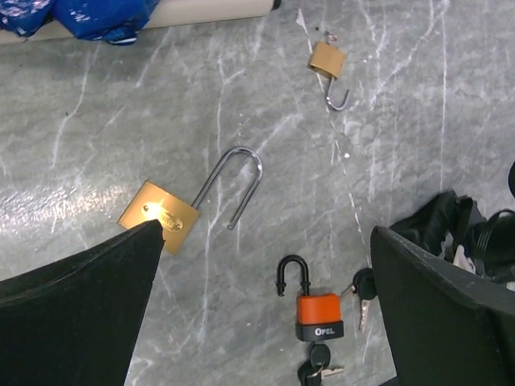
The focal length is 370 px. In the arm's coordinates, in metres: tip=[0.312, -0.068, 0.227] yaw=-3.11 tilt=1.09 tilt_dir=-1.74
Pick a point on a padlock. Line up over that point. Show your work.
Padlock: pixel (320, 323)
Going straight down, the gripper lands at: (192, 242)
Error right in the picture ≈ 0.125 m
Error up in the picture ≈ -0.076 m
Picture right, in the arm's axes = (cos(yaw), sin(yaw)) = (cos(-3.11), sin(-3.11)) = (-1.000, -0.032)
Picture up, in the arm's axes = (-sin(yaw), cos(yaw)) = (0.032, -1.000)
Move = error right × picture right + error up × picture up = 0.125 × (-1.000, -0.032) + (-0.076) × (0.032, -1.000) = (-0.127, 0.072) m
Goal = tip + move = (0.312, -0.068) + (-0.127, 0.072) = (0.185, 0.004) m
Distance to move = √((-0.127)² + 0.072²) = 0.146 m
Already lined up (within 0.02 m)? 0.146 ≥ 0.02, so no
